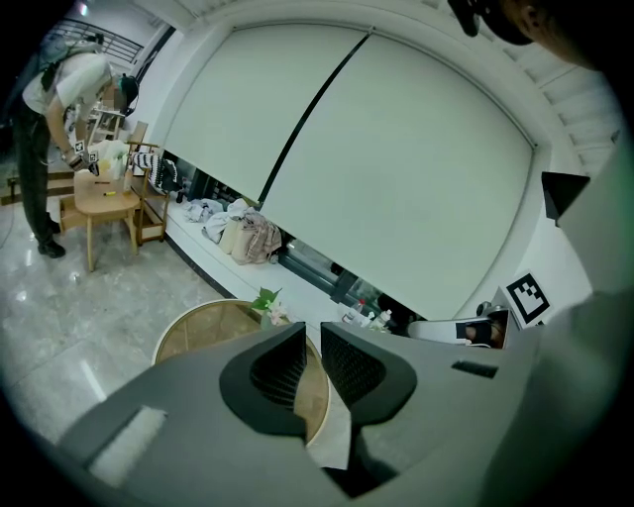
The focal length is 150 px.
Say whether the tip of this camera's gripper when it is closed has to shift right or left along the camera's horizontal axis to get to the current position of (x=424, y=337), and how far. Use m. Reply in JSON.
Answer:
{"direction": "right", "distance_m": 0.128}

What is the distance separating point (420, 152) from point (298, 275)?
1241 millimetres

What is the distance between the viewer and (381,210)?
877 millimetres

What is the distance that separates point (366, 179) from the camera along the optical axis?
0.855 metres

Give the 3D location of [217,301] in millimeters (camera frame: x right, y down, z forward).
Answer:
(-418, 213, 555)

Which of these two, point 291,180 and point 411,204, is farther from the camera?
point 291,180

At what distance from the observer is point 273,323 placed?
503 millimetres

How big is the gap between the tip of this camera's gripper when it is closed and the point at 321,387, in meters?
0.610

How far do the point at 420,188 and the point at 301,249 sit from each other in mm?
1033

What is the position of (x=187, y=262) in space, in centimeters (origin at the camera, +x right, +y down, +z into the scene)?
(-115.7, 10.3, 111.3)

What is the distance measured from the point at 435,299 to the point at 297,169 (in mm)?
1360

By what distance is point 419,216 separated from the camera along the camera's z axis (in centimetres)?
83.1

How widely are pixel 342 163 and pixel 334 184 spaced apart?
0.473ft

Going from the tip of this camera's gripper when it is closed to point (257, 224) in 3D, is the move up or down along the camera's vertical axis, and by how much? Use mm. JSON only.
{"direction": "up", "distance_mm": 231}

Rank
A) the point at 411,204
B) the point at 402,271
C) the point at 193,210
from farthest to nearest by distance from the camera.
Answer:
1. the point at 193,210
2. the point at 402,271
3. the point at 411,204

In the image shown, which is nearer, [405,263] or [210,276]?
[405,263]

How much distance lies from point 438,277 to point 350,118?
1.243 metres

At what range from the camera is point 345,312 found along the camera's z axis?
3.577ft

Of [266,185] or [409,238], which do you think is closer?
[409,238]

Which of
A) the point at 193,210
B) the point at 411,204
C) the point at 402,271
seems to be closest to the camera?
the point at 411,204

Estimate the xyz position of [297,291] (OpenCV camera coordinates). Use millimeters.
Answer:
(-128, 283, 1033)

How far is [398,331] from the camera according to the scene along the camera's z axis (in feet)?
3.248

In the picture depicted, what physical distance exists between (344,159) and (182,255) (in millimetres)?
1554

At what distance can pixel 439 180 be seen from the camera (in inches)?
29.52

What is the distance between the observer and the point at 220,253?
0.955m

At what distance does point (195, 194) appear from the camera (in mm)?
1248

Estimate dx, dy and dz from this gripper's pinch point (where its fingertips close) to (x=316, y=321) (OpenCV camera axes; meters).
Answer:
(-0.004, 0.398, 0.806)
